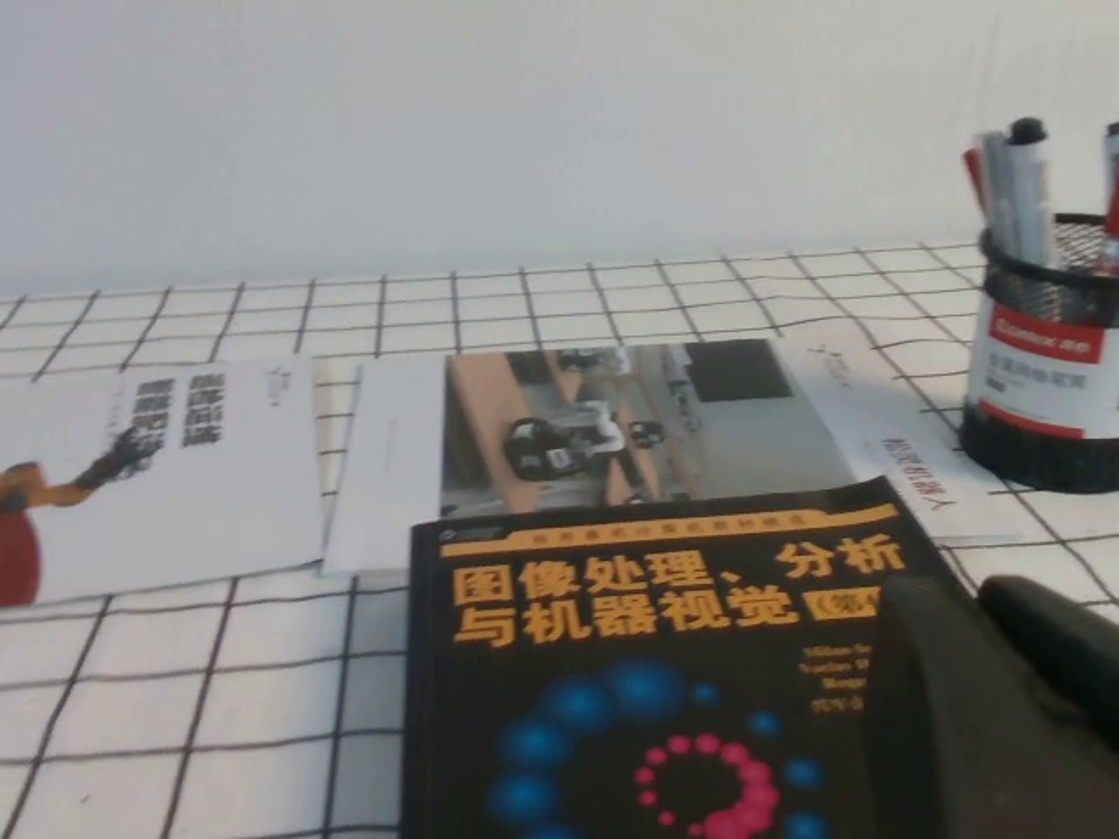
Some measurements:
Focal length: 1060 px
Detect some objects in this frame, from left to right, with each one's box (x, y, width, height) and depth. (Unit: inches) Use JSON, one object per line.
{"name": "black book", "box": [402, 479, 556, 360], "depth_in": 12.9}
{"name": "black mesh pen holder", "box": [960, 213, 159, 280], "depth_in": 18.1}
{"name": "marker pen", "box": [962, 147, 26, 70], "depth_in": 17.8}
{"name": "marker pen", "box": [976, 131, 43, 126], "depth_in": 17.6}
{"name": "marker pen", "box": [1007, 117, 51, 150], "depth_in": 17.0}
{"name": "marker pen", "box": [1103, 122, 16, 86], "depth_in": 18.1}

